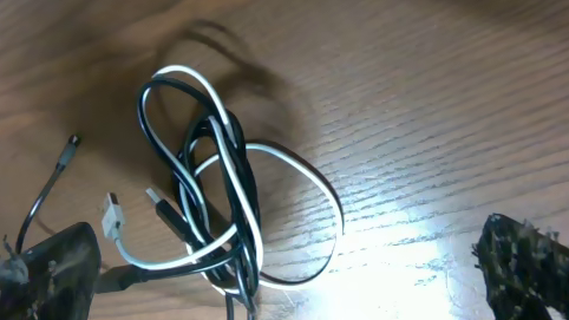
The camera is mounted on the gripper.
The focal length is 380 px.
The gap from the gripper tips to the white plug seen at (113, 220) is around 8.3 inches.
